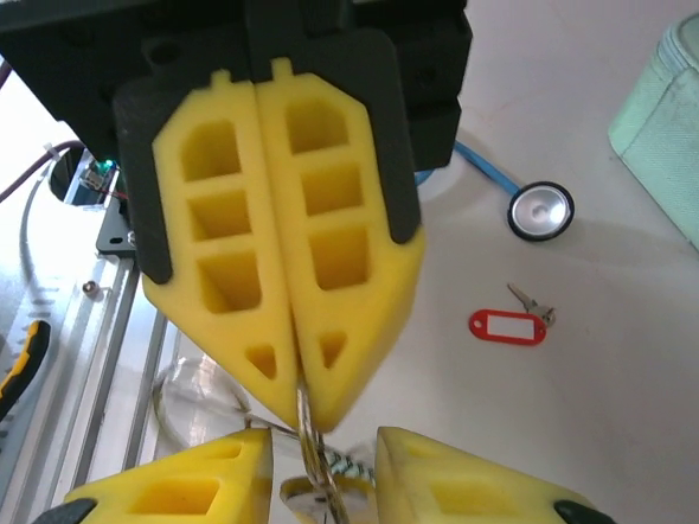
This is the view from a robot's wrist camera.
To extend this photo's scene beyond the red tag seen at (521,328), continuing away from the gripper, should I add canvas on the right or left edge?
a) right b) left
a)
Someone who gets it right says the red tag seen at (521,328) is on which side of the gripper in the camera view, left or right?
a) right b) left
a)
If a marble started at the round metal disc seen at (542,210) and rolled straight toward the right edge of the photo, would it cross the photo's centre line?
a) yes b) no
b)
